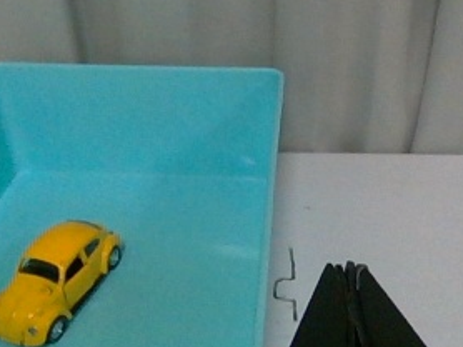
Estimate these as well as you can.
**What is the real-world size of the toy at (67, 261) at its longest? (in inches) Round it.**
4

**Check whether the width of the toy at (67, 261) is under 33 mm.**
No

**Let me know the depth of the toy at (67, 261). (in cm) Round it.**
42

